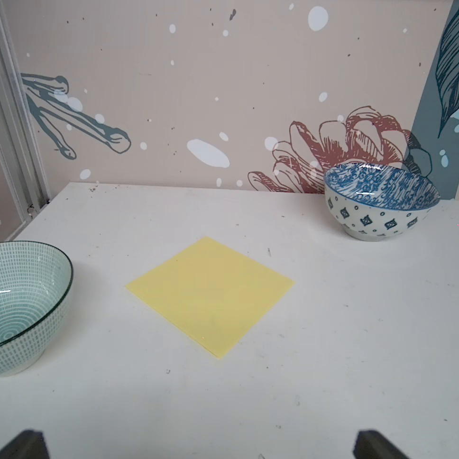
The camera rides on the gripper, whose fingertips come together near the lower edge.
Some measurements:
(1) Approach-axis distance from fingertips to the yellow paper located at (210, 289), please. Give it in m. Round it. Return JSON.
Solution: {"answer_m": 0.20}
